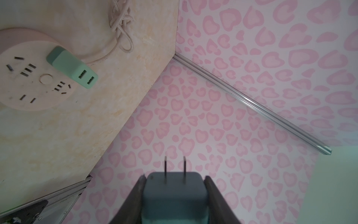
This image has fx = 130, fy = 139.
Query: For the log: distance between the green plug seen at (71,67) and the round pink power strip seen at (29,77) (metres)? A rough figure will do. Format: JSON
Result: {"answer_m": 0.05}
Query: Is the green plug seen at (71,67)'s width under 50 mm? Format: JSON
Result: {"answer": true}
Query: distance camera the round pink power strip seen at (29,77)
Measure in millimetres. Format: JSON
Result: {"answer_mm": 161}
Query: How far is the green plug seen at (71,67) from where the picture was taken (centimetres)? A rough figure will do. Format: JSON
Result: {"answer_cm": 16}
